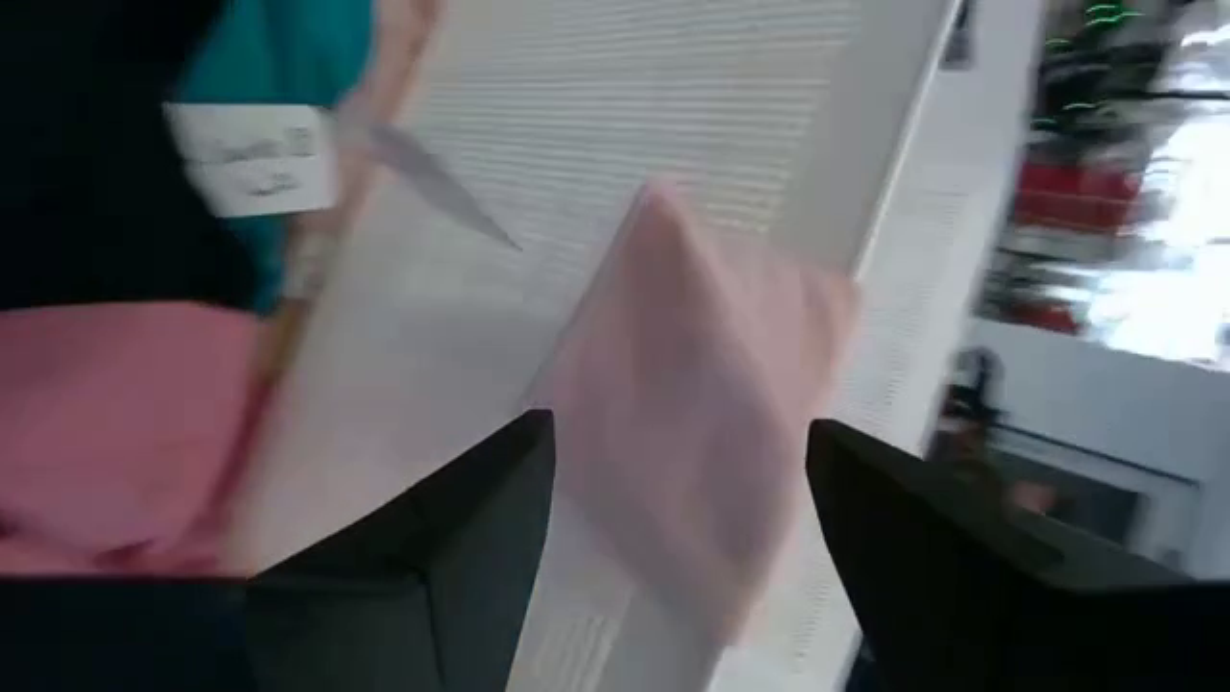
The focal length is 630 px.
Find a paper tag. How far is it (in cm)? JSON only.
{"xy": [258, 152], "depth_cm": 20.1}
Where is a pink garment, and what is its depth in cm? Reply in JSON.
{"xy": [688, 373], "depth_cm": 14.6}
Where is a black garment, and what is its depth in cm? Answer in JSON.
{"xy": [112, 231], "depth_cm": 16.1}
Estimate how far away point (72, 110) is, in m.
0.142
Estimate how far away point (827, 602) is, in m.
0.393
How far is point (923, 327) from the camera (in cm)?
40.5
